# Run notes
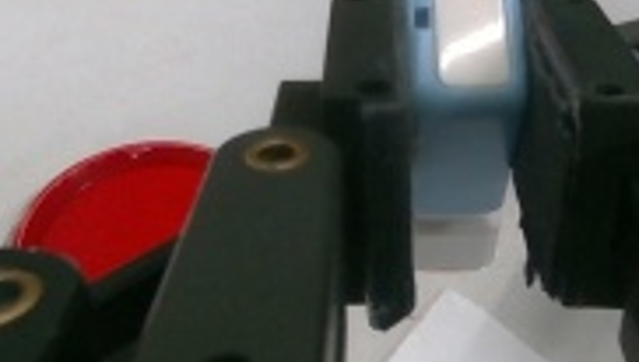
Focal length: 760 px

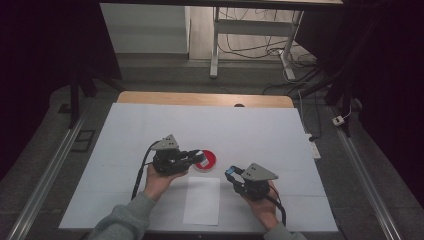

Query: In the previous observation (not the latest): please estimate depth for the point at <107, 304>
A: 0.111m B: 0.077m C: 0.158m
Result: B
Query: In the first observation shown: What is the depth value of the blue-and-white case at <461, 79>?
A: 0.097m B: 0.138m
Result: A
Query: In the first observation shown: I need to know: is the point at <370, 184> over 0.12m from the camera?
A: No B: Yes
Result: A
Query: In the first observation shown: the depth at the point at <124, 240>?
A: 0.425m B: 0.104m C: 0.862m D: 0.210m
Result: D
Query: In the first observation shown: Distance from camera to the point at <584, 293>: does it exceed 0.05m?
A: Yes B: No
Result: A
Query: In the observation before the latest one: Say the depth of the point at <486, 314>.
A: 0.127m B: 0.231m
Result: B
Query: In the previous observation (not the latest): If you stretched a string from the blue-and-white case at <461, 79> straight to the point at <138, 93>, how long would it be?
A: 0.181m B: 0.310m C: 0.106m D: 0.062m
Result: A
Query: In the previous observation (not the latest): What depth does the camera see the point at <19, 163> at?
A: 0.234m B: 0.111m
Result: A
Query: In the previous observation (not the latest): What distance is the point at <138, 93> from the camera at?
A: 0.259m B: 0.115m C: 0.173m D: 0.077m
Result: A
